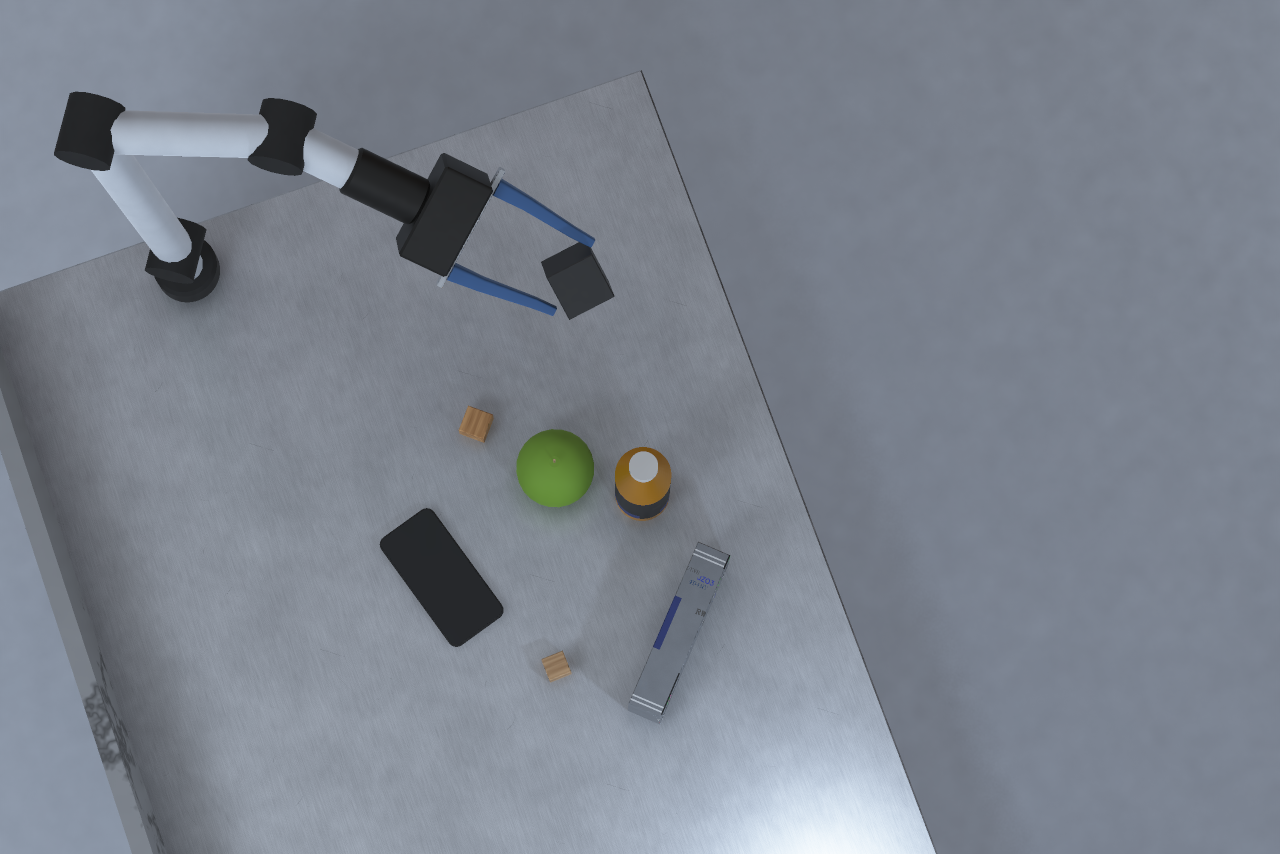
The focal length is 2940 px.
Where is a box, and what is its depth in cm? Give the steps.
Location: (678, 633)
Edge pixels: (643, 716), (714, 549)
Size in pixels = √((714 - 643)² + (716 - 549)²) = 181 px
Real size ≈ 19.1 cm
Depth = focal length × real size / size in pixels = 2940 × 19.1 / 181 = 310.2 cm
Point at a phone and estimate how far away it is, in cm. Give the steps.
Location: (441, 577)
Edge pixels: (402, 523), (480, 630)
Size in pixels = √((480 - 402)² + (630 - 523)²) = 132 px
Real size ≈ 14.4 cm
Depth = focal length × real size / size in pixels = 2940 × 14.4 / 132 = 320.7 cm
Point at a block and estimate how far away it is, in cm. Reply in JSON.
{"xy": [476, 424], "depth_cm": 317.4}
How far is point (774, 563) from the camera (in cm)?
317.1
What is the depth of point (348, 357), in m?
3.211
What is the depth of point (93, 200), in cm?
407.9
